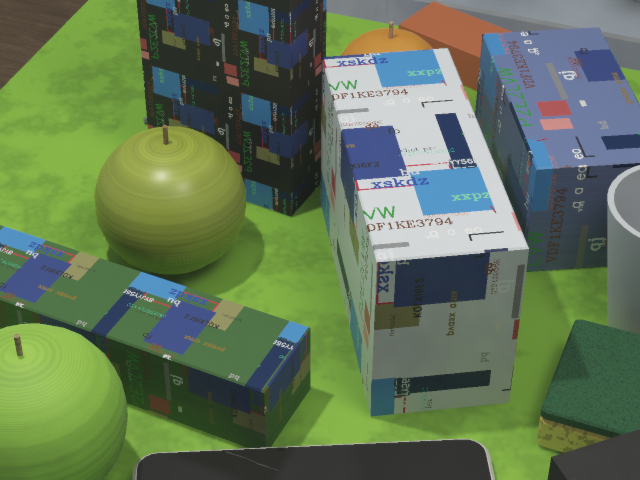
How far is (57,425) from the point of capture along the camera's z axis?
55.8 centimetres

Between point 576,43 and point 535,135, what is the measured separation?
95 mm

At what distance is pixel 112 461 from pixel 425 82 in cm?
24.5

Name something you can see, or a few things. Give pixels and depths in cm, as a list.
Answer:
- box [557,137]: 70.4 cm

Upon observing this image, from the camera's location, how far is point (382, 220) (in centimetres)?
60.7

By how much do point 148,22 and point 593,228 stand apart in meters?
0.254

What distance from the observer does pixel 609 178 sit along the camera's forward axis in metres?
0.693

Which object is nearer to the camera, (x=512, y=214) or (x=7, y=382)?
(x=7, y=382)

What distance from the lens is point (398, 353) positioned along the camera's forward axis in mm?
622

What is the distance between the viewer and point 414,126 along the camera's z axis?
66.3 centimetres

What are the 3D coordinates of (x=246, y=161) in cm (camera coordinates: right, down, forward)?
(-4.0, -4.2, 75.3)

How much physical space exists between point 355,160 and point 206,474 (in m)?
0.157

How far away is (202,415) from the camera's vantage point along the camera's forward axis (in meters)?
0.631

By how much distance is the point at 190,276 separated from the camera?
2.372 ft

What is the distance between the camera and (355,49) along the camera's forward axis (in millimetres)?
795

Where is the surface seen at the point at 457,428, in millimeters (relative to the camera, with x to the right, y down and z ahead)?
(63, 87, 641)
